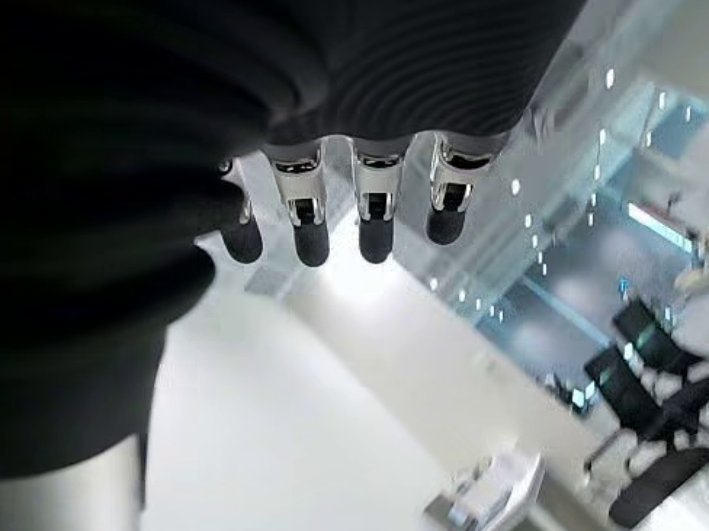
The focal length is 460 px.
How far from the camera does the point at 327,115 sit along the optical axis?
8.3cm

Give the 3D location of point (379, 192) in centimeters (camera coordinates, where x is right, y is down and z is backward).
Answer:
(0.8, -2.4, -15.1)

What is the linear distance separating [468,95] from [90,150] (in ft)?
0.200

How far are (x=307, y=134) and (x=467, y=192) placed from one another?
0.078m

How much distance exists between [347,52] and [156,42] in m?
0.029

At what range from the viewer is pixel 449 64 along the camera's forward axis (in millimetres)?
74

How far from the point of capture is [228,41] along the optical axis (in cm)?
5.2

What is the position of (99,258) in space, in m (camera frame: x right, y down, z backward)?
(-0.027, -0.001, -0.049)

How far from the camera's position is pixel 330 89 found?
0.075 metres

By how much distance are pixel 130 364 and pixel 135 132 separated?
1.07 inches

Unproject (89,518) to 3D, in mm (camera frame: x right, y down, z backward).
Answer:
(-35, 33, -59)

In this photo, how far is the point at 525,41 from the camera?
0.235 ft

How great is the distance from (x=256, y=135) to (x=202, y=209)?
13 mm

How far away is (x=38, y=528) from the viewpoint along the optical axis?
55mm

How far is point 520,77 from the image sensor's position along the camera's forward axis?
0.263 ft

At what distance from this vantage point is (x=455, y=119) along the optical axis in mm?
89

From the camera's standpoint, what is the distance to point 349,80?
0.246 ft
